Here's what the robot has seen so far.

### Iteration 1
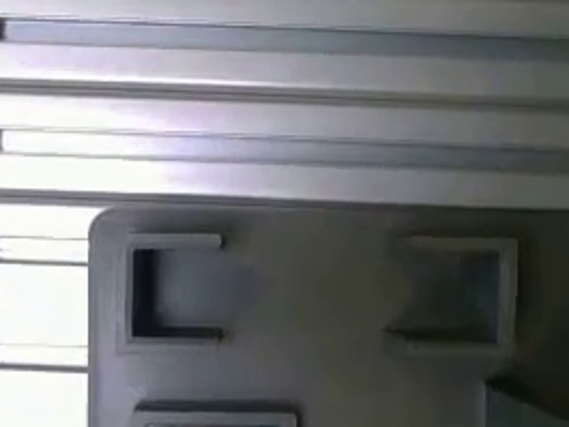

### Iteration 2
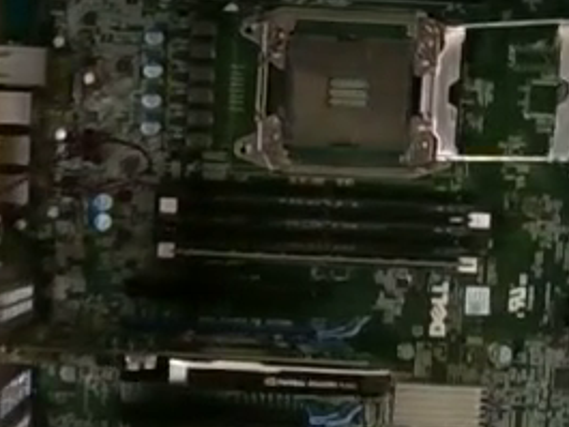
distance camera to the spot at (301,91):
16.1 in
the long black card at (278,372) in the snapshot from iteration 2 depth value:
13.2 in
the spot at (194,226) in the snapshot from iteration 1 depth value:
12.0 in
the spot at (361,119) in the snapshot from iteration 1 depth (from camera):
12.5 in
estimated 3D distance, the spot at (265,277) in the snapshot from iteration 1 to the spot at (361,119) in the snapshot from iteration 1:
2.7 in
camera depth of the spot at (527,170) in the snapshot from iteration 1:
12.7 in
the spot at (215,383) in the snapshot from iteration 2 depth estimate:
13.2 in
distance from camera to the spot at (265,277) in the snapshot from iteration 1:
12.0 in
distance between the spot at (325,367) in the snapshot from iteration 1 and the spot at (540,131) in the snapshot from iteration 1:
4.5 in
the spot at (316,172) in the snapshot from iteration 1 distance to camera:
12.4 in
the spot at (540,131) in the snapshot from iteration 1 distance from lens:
12.7 in
